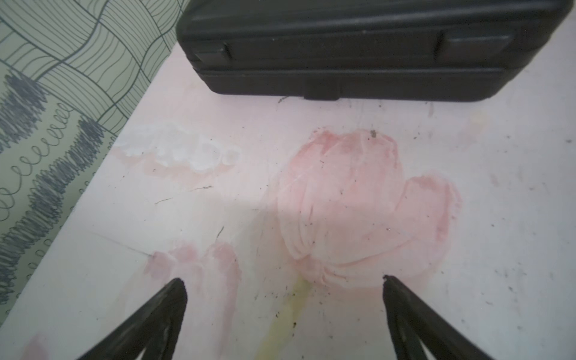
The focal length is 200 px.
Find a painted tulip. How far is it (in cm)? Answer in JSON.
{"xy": [358, 202], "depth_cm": 13.4}
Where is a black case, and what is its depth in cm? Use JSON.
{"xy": [343, 46], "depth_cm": 12.5}
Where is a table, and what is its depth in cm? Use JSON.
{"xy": [498, 218], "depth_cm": 11.4}
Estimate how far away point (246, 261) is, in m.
0.136
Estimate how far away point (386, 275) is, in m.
0.115
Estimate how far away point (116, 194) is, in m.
0.186
